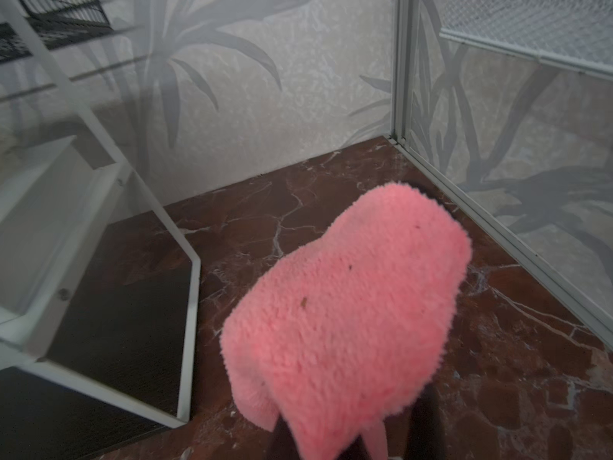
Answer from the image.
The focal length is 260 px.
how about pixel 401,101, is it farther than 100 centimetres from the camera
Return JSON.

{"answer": false}

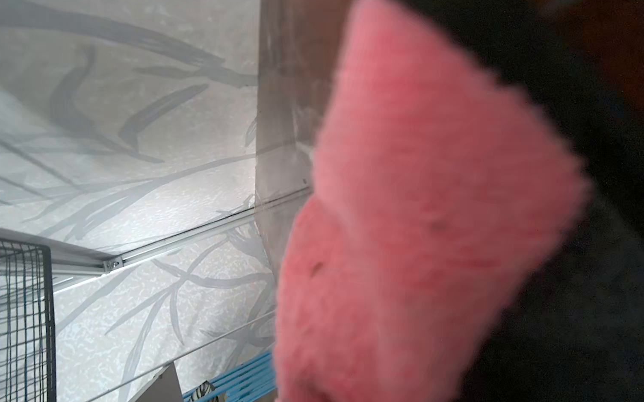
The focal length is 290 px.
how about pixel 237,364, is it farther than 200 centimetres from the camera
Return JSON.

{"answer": false}

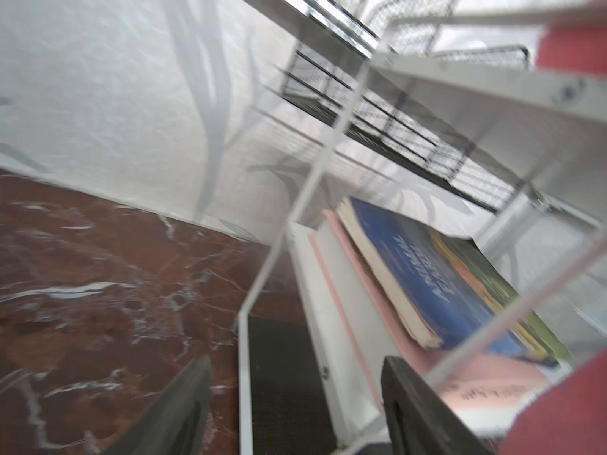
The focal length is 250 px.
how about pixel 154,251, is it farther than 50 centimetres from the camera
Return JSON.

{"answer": false}

